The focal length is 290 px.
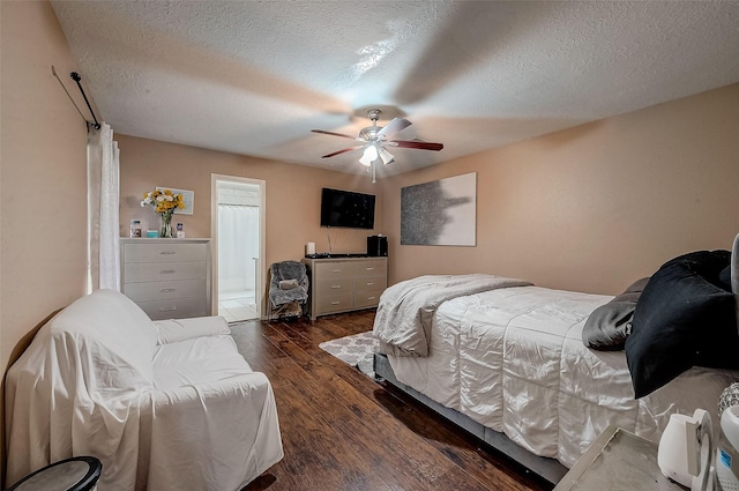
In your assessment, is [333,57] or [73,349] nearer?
[73,349]

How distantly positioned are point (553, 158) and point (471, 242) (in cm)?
140

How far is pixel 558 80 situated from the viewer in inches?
86.3

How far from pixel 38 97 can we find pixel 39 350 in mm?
1116

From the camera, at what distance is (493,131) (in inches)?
127

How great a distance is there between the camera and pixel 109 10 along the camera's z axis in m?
1.58

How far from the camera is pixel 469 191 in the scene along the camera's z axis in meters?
4.12

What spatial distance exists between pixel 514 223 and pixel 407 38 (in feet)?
8.66

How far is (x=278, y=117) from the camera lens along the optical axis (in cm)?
289

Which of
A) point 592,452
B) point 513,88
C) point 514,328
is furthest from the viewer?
point 513,88

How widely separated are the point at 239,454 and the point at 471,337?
4.57 feet

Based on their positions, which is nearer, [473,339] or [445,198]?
[473,339]

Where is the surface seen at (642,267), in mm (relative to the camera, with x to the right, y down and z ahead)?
(2502, 201, 2680)

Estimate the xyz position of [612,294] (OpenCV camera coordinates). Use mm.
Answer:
(2396, 478, 2883)

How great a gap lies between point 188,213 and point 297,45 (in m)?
2.90

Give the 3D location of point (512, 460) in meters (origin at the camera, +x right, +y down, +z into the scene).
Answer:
(0.82, 1.23, 1.67)

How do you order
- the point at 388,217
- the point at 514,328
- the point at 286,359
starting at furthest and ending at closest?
the point at 388,217 → the point at 286,359 → the point at 514,328

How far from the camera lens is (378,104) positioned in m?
2.62

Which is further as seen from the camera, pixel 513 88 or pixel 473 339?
pixel 513 88

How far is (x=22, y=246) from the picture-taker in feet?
3.75

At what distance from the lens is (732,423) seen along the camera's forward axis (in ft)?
1.89

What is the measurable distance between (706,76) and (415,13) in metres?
2.26

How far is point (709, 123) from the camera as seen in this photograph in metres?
2.33
